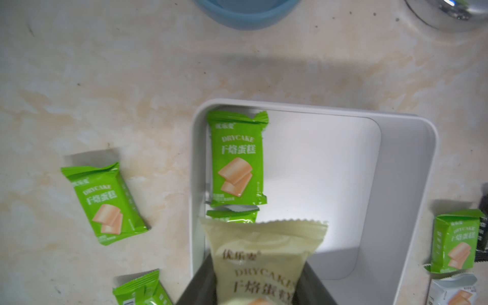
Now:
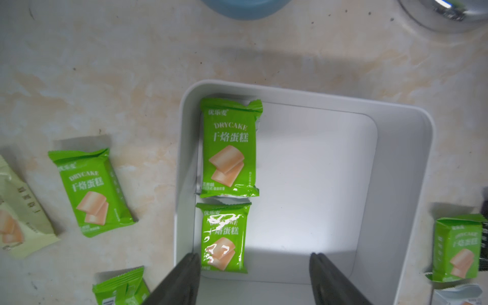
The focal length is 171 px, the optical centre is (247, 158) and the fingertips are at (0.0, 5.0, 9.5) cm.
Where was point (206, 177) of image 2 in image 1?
[216, 188]
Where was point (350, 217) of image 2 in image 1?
[353, 217]
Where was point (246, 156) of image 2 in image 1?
[254, 167]
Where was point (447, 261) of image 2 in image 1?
[445, 254]
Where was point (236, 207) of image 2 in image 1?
[244, 213]
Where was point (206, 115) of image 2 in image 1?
[213, 129]
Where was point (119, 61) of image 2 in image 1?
[122, 74]
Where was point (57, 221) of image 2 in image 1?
[74, 231]
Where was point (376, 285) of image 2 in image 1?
[379, 279]
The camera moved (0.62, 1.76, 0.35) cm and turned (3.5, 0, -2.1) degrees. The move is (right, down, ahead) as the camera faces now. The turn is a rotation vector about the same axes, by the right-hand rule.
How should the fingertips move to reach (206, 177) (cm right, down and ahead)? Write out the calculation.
Same point in image 1: (216, 188)
Lens distortion: small
Without the rotation = (216, 188) rotated by (-3.5, 0, 2.1) degrees = (214, 198)
Shift in y = 198 - 177 = 21 px
Pixels from centre = 198 - 158 = 40 px
Depth = (focal length * move down - pixels from centre * move ahead) / shift = (171 * 1.76 - 40 * 0.35) / 21 = (300.96 - 14) / 21 = 286.96 / 21 = 13.7 cm
Right of the camera = (x - centre x) * depth / focal length = (206 - 247) * 13.7 / 171 = -3.3 cm
Down from the camera = (y - centre y) * depth / focal length = (177 - 158) * 13.7 / 171 = 1.5 cm
From the fingertips = (right, down, depth) - fingertips = (-3.3, 1.5, 13.7) - (0.0, 5.0, 9.5) = (-3.3, -3.5, 4.2) cm
Between the fingers? no
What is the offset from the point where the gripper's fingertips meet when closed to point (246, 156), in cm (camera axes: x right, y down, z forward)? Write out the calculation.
Same point in image 1: (254, 167)
Lens distortion: small
Without the rotation = (254, 167) rotated by (-3.5, 0, 2.1) degrees = (254, 178)
Shift in y = 178 - 156 = 22 px
Pixels from centre = 178 - 158 = 20 px
Depth = (focal length * move down - pixels from centre * move ahead) / shift = (171 * 1.76 - 20 * 0.35) / 22 = (300.96 - 7) / 22 = 293.96 / 22 = 13.4 cm
Right of the camera = (x - centre x) * depth / focal length = (246 - 247) * 13.4 / 171 = -0.1 cm
Down from the camera = (y - centre y) * depth / focal length = (156 - 158) * 13.4 / 171 = -0.2 cm
From the fingertips = (right, down, depth) - fingertips = (-0.1, -0.2, 13.4) - (0.0, 5.0, 9.5) = (-0.1, -5.2, 3.9) cm
Between the fingers? no
